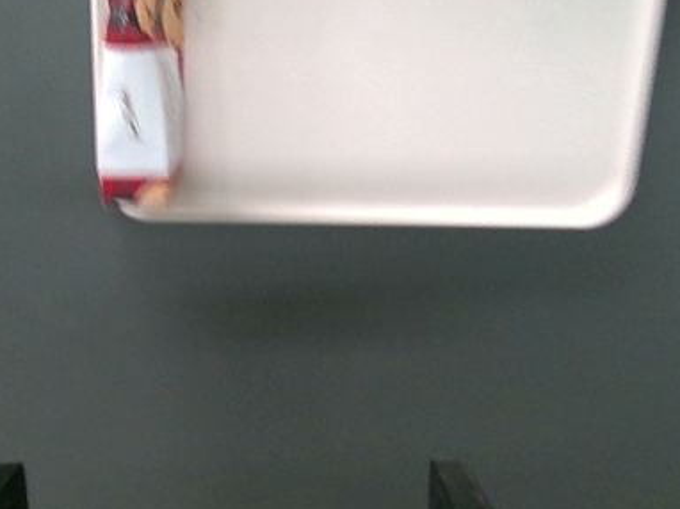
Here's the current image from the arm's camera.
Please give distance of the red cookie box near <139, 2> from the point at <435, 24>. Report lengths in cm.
19.3 cm
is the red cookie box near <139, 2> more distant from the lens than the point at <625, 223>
no
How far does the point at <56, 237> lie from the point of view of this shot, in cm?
47.6 cm
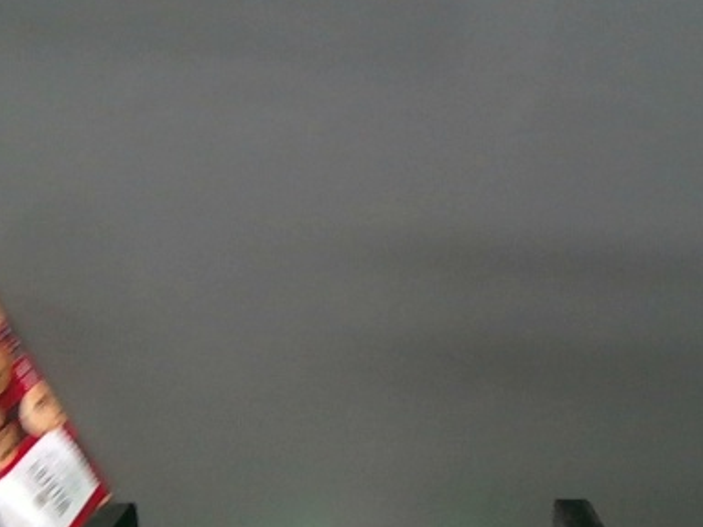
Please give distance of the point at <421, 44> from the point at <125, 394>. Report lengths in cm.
38.6 cm
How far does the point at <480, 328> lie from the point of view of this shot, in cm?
58.9 cm
